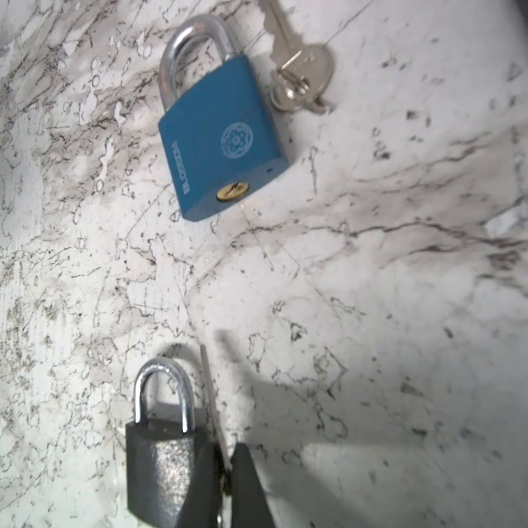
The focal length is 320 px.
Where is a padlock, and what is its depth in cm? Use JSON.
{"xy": [221, 143], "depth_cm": 9.6}
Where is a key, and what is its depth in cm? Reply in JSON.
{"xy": [302, 75], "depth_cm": 9.8}
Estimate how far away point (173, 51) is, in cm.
11.5
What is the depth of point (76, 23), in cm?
16.1
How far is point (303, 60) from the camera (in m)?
0.098
